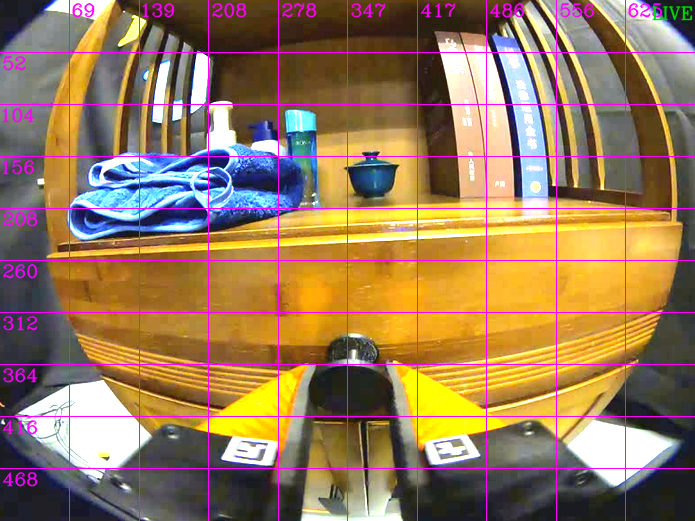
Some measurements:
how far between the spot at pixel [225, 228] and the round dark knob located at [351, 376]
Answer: It comes to 12.2 centimetres.
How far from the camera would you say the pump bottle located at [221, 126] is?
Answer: Maybe 33.5 centimetres.
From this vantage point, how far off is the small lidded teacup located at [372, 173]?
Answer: Roughly 35.5 centimetres from the viewpoint.
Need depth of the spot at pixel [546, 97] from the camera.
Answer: It's about 26.1 centimetres away.
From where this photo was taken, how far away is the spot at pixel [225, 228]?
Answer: Approximately 16.9 centimetres.
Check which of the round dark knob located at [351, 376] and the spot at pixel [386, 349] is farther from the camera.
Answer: The spot at pixel [386, 349] lies farther out.
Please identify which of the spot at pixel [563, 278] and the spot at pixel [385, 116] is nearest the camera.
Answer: The spot at pixel [563, 278] sits closer.
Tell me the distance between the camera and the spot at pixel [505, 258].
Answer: Its depth is about 13.4 centimetres.
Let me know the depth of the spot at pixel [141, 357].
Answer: Looks like 17.1 centimetres.
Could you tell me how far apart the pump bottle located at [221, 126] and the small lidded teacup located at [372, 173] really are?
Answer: Approximately 22.3 centimetres.
